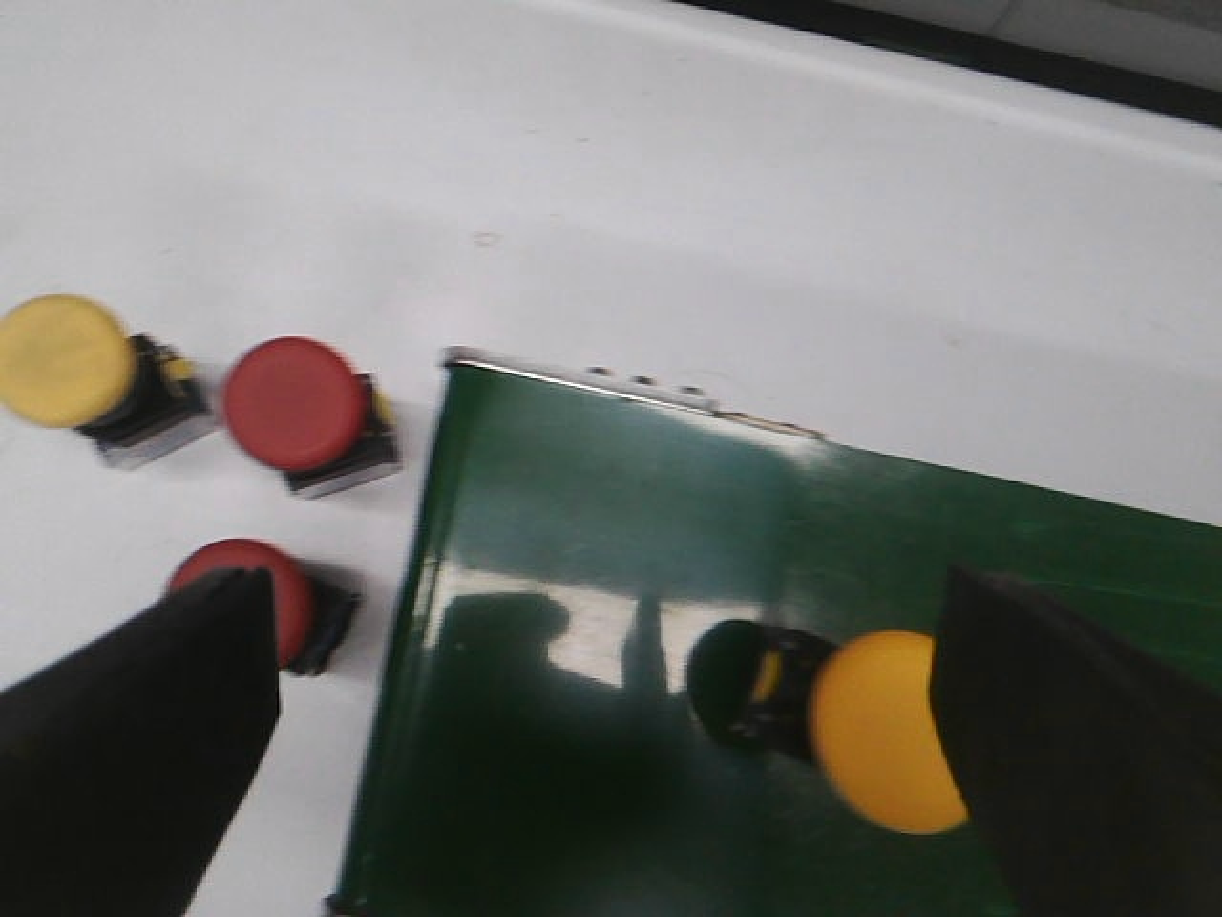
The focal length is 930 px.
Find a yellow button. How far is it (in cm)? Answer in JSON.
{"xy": [65, 352], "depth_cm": 26.0}
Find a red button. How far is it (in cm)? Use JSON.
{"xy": [294, 396], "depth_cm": 26.3}
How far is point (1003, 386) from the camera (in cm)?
35.9
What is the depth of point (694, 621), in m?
0.264
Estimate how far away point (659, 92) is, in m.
0.378
